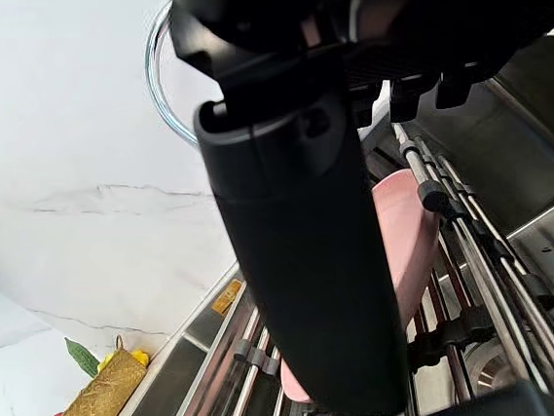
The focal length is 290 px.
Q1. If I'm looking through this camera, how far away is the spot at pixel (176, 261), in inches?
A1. 23.1 in

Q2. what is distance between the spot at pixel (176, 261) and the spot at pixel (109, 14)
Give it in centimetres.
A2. 42.4 cm

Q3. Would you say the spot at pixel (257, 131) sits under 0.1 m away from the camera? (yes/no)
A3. yes

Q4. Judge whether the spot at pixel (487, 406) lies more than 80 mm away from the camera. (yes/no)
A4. no

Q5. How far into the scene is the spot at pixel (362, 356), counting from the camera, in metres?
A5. 0.062 m

